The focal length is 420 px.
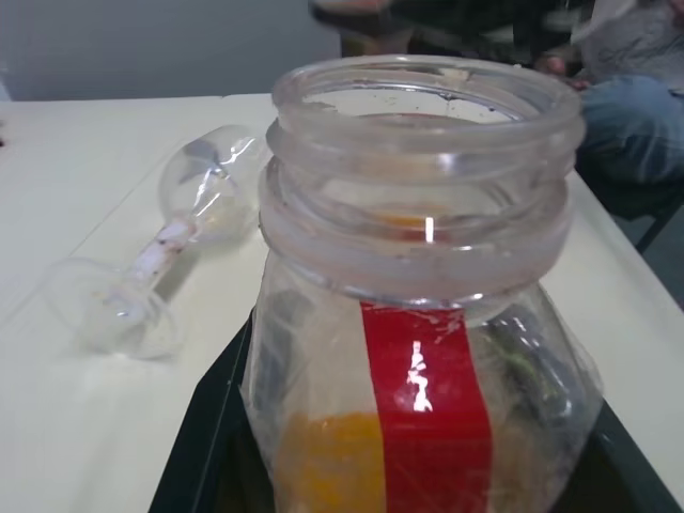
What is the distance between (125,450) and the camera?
200mm

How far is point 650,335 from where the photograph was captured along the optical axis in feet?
0.79

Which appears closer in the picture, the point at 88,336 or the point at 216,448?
the point at 216,448

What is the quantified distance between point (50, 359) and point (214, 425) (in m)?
0.24

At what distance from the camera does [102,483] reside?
18.8 centimetres

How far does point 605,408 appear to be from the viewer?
2.69 inches

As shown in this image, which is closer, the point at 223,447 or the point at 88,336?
the point at 223,447

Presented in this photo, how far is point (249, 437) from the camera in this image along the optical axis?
6.5 cm

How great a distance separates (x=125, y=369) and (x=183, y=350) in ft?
0.11

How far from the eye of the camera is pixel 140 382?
22.9 centimetres

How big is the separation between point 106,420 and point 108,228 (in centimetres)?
19.7

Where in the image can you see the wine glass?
[176,246]

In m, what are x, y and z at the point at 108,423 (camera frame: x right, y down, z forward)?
(-0.120, 0.084, 0.212)

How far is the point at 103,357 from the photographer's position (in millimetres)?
244

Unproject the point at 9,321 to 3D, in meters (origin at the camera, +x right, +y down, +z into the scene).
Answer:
(-0.220, 0.041, 0.272)

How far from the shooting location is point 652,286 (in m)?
0.27

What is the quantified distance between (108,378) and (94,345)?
3.0 centimetres
